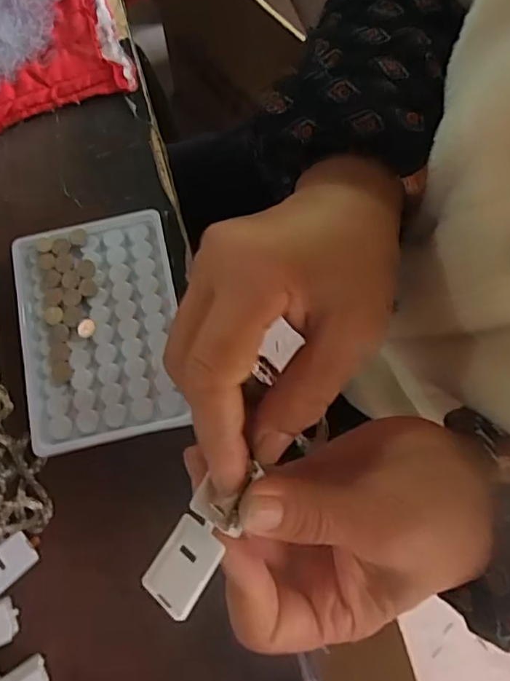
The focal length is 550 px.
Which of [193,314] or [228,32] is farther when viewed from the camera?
[228,32]

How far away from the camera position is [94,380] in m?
0.32

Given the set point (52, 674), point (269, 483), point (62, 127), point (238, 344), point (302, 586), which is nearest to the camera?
point (238, 344)

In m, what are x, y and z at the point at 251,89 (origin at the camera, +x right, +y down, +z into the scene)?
(-0.006, -0.368, 0.762)

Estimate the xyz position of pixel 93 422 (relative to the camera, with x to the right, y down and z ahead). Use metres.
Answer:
(-0.093, 0.045, 0.314)

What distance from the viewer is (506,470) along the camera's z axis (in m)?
0.24

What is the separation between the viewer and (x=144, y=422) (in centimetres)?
31.6

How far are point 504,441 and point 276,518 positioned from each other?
10.9 centimetres

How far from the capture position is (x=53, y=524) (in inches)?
12.58

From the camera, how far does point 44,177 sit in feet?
1.13

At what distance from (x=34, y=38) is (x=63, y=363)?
0.24m

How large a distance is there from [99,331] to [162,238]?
0.07 metres

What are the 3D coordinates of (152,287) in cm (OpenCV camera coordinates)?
(-6.3, -3.3, 32.6)

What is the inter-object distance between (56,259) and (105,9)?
0.20 m

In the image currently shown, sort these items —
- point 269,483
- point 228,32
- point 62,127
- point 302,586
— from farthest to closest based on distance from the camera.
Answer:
1. point 228,32
2. point 62,127
3. point 302,586
4. point 269,483

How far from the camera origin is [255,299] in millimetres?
187

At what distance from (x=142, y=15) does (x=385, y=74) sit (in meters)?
1.24

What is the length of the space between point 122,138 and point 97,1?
0.12 metres

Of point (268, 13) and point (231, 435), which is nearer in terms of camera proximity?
point (231, 435)

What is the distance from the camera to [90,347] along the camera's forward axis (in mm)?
320

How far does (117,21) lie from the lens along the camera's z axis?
363 millimetres

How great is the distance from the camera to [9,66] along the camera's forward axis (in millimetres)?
350

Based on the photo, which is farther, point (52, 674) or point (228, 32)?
point (228, 32)
